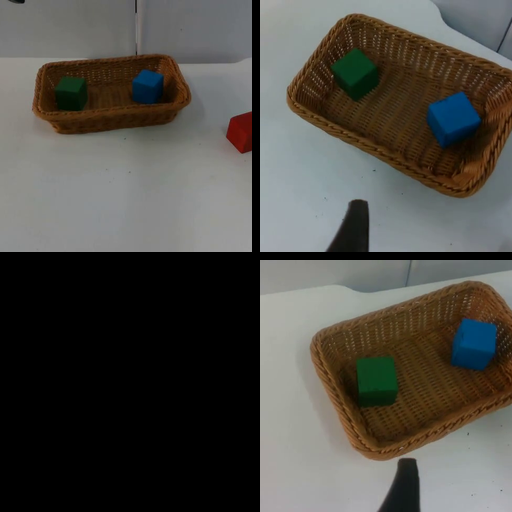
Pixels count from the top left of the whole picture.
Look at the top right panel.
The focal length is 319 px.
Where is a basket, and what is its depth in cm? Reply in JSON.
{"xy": [358, 138], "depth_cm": 42.3}
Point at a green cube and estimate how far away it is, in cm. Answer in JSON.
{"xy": [353, 72], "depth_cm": 46.6}
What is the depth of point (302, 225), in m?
0.453
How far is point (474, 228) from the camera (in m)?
0.424
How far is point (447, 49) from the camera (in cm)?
46.0
